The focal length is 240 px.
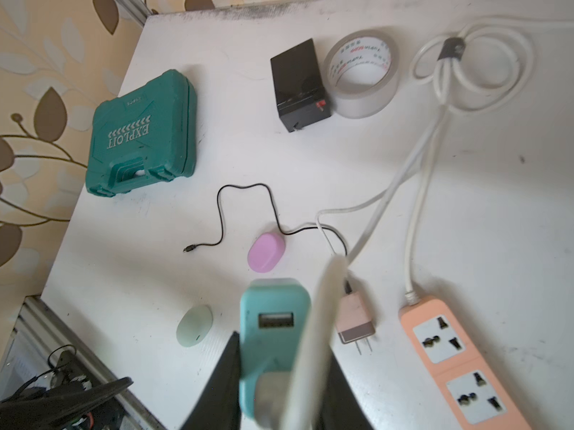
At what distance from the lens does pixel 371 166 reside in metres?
0.332

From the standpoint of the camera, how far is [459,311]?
0.892 ft

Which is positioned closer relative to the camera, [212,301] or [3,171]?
[212,301]

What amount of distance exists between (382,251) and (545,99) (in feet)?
0.766

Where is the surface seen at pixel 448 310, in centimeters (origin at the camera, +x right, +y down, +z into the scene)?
(16.0, 8.8, 25.1)

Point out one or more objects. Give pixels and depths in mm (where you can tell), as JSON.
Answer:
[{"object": "pale green oval case", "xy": [194, 325], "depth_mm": 376}, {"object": "blurred white cable", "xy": [318, 335]}]

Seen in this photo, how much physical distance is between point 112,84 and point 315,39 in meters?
0.557

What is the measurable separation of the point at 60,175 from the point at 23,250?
0.183 metres

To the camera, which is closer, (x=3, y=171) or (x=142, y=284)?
(x=142, y=284)

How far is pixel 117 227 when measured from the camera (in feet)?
1.606

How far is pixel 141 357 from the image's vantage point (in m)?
0.405

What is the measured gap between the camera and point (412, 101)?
12.93 inches

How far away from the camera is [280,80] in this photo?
0.351 meters

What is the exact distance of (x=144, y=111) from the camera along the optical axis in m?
0.445

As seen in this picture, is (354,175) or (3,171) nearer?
(354,175)

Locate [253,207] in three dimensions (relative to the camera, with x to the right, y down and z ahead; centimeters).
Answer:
(-5.5, -1.2, 38.4)

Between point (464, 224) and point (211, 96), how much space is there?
1.481 feet

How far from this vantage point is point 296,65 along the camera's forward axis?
1.140 ft
